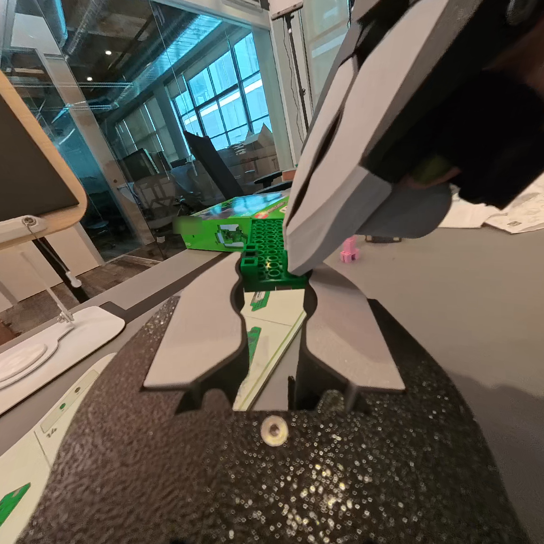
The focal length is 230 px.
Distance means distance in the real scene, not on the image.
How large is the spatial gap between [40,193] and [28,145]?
2.52 inches

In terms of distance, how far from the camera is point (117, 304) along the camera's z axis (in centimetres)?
40.5

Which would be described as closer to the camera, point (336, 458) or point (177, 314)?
point (336, 458)

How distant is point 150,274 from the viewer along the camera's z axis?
19.81 inches

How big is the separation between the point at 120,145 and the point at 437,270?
217.55 inches

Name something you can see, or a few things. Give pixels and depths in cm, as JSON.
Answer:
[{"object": "plate", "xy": [267, 235], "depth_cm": 14.7}, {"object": "green box", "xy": [218, 229], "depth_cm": 48.5}]

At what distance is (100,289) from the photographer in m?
2.430

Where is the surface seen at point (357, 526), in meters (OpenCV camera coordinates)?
(0.014, 0.042, 0.038)

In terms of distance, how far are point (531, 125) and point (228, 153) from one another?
4814 millimetres

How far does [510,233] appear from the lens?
310mm

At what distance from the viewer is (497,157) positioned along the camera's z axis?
2.53 inches

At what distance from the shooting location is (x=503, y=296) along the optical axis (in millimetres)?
220

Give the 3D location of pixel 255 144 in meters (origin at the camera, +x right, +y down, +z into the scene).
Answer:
(-0.291, -2.235, 4.006)

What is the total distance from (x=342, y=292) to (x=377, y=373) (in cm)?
3.7

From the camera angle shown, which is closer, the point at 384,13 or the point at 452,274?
the point at 384,13

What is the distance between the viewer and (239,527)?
0.124ft

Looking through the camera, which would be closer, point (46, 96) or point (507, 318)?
point (507, 318)

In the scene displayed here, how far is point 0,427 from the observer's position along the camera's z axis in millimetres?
222
